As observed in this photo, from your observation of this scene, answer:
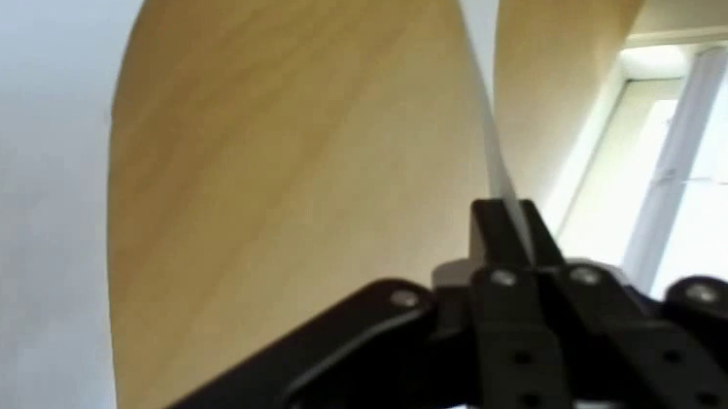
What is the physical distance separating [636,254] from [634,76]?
0.261 metres

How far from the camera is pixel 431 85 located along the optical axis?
18.70 inches

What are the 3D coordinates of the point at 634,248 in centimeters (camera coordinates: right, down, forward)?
(23.8, 3.8, 62.7)

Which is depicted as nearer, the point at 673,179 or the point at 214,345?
the point at 214,345

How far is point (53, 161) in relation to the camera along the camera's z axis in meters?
0.285

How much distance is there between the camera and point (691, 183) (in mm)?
641

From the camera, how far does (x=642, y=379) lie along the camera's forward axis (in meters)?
0.094

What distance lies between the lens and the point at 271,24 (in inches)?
14.31

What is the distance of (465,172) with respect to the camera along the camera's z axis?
516 millimetres

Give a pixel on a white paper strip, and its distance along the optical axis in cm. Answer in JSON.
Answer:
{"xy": [11, 174], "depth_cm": 27.3}

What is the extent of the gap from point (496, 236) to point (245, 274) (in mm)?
238

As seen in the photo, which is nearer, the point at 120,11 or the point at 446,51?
the point at 120,11

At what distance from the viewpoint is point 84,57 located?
289 millimetres

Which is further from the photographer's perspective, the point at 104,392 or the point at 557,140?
the point at 557,140

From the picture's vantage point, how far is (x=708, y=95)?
69.1 centimetres

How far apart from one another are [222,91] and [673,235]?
0.444 m

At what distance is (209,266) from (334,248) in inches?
3.56

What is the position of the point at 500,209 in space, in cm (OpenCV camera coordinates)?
(3.0, 0.1, 15.9)
